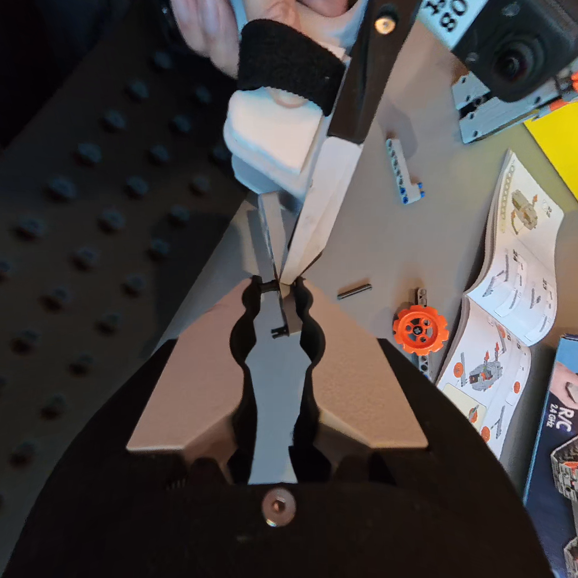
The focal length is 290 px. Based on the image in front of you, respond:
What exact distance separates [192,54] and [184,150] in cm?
5.4

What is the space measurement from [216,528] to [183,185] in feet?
0.51

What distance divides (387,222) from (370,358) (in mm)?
191

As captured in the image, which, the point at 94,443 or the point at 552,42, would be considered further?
the point at 552,42

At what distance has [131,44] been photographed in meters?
0.15

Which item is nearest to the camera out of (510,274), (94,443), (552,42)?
(94,443)

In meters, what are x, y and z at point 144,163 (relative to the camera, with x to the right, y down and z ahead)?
(-0.074, -0.063, 0.150)

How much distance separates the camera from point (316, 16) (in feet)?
0.46

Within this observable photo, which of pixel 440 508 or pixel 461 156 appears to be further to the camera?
pixel 461 156

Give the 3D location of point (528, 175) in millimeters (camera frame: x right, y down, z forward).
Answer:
(277, -129, 347)

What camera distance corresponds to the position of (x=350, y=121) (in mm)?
114

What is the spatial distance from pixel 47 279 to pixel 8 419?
62mm

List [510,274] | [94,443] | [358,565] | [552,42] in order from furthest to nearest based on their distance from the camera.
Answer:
[510,274] > [552,42] > [94,443] > [358,565]

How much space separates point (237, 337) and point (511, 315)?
32.2 cm

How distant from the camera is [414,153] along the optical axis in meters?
0.27

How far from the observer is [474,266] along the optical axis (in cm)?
29.8

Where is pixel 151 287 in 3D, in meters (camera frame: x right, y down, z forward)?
(-0.071, 0.000, 0.147)

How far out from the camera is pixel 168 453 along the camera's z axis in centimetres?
6.0

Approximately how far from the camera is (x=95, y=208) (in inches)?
5.48

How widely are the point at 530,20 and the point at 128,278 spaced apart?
0.22 m

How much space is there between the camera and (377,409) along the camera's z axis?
0.07 metres

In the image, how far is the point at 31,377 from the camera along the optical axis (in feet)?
0.40

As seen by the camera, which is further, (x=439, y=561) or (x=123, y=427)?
(x=123, y=427)
